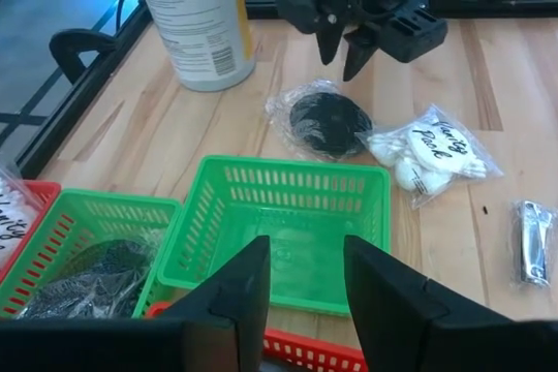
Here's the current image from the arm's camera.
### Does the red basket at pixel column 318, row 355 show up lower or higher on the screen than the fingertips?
lower

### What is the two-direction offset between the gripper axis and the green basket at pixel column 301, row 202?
right: 0.3 inches, down: 2.2 inches

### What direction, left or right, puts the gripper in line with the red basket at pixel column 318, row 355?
right

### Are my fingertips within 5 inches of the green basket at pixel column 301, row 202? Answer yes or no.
no

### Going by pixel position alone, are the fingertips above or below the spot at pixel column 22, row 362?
above

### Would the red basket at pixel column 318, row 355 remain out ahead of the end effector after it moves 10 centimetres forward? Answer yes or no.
no

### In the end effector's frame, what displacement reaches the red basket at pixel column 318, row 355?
right: 0.5 inches, down: 4.1 inches, forward: 2.2 inches

